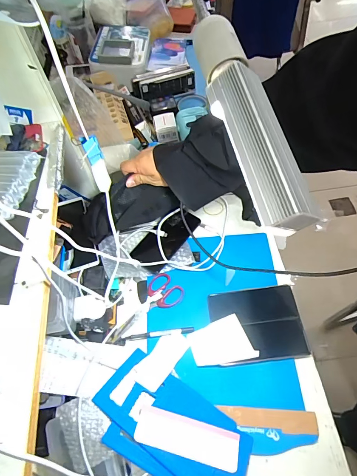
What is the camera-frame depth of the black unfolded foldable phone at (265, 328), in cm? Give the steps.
Edges: (210, 321), (301, 321)
True size across the line of sight ≈ 16.3 cm
Apparent size = 301 - 210 = 91 px
Focal length ≈ 310 px
Depth = focal length × true size / apparent size = 310 × 16.3 / 91 = 55.5 cm
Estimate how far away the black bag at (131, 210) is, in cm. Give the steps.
Edges: (83, 225), (170, 190)
True size across the line of sight ≈ 18.4 cm
Apparent size = √((170 - 83)² + (225 - 190)²) = 94 px
Depth = focal length × true size / apparent size = 310 × 18.4 / 94 = 60.7 cm
